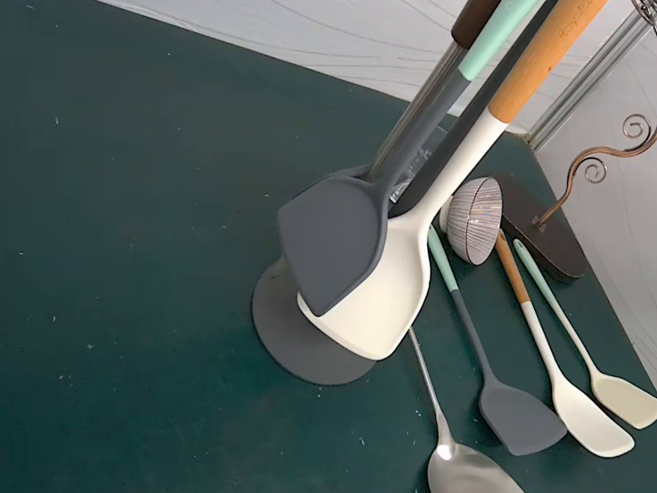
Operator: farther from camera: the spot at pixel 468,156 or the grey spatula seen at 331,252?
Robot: grey spatula seen at 331,252
